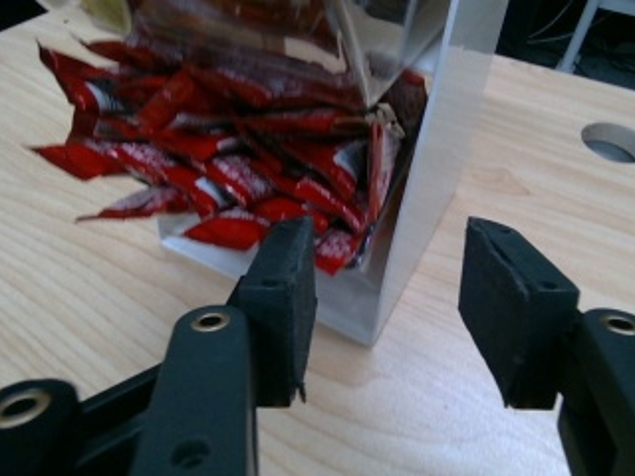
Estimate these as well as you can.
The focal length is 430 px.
Does the red packets at (233,169) lie beyond 7.6 inches of the camera? No.
Could you estimate how far pixel (352,131) is from the camera (inches)? About 5.5 inches.
depth check: pixel (106,435) beyond pixel (447,94)? No.
how much further is pixel (566,24) than pixel (594,92) from the cam
In inches, please. About 49.0 inches.
From the camera, how far is pixel (469,425) (inches)? About 7.2 inches.
distance camera pixel (129,108)
In inches, please. About 6.4 inches.
If you stretched a string from pixel (447,94) straight to the red packets at (233,169), how long would it be (inches)? About 3.1 inches.
